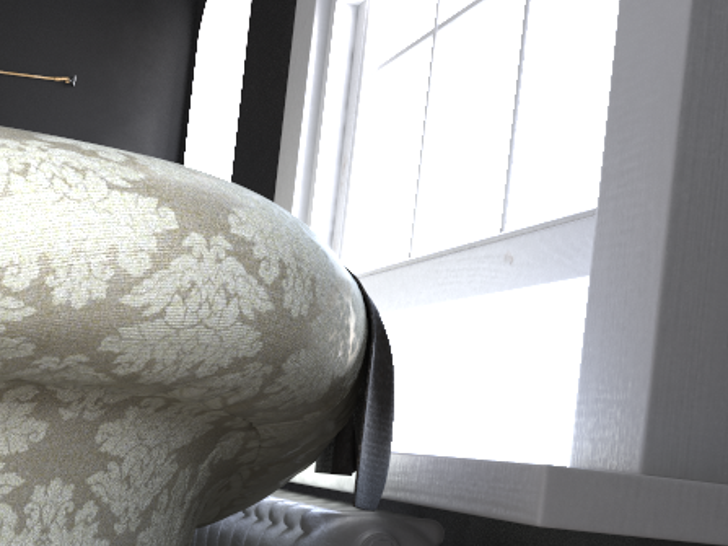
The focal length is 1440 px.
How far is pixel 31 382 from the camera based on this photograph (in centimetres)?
120

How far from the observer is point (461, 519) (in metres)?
2.45

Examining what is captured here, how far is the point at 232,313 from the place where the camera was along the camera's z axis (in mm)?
1193

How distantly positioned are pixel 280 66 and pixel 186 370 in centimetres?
303

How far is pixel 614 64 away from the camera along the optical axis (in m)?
1.86

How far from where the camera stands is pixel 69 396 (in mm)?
1245

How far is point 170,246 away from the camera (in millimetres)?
1136

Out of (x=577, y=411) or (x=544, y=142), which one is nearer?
(x=577, y=411)

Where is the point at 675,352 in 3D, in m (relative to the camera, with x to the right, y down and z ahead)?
(0.36, 0.09, 1.66)

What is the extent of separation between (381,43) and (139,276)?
7.02 ft

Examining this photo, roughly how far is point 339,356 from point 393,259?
151cm

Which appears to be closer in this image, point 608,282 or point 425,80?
point 608,282

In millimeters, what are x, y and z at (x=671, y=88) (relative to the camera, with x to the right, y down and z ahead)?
(358, -212, 1715)

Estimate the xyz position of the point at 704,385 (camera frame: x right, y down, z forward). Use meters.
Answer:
(0.39, 0.13, 1.67)

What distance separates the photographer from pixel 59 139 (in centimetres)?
117

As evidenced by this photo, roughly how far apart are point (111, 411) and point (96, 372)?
0.46 ft

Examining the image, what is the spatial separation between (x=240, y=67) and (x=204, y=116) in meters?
0.23

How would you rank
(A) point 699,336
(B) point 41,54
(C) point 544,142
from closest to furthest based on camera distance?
(A) point 699,336 → (C) point 544,142 → (B) point 41,54

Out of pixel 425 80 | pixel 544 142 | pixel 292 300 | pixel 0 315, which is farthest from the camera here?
pixel 425 80

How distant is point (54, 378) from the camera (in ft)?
3.80

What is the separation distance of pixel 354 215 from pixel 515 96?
2.70 feet

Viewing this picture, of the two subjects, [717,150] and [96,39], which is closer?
[717,150]

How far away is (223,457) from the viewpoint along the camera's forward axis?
5.16 ft
